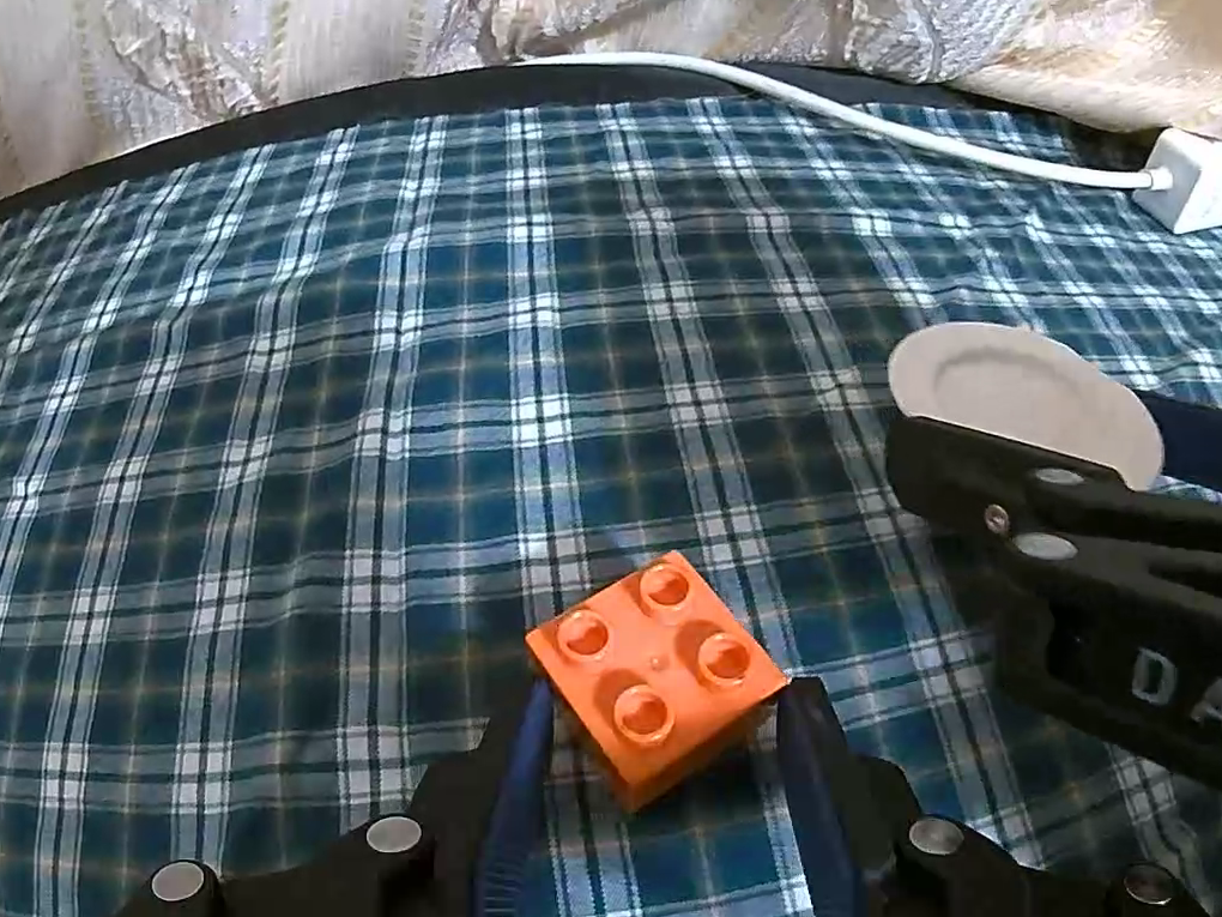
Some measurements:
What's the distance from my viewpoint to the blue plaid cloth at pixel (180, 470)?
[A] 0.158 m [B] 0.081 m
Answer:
[A] 0.158 m
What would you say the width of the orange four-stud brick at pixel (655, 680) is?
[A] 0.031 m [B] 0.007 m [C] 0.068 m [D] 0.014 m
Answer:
[A] 0.031 m
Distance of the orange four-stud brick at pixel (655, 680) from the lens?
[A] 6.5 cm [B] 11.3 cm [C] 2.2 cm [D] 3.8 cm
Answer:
[B] 11.3 cm
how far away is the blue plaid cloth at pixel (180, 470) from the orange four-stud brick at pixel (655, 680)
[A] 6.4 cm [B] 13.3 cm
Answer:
[B] 13.3 cm
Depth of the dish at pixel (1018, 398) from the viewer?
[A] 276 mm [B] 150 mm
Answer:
[B] 150 mm
